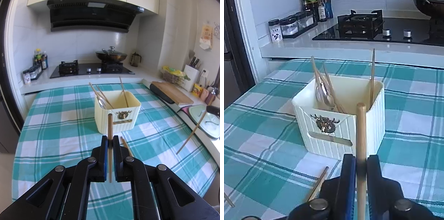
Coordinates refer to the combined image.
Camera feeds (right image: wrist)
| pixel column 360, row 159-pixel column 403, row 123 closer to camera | pixel column 360, row 159 |
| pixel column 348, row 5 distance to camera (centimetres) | 129.5 |
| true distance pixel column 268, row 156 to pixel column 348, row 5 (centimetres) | 113.1 |
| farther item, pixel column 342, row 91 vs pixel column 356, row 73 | pixel column 356, row 73 |
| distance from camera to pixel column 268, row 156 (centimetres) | 49.5 |
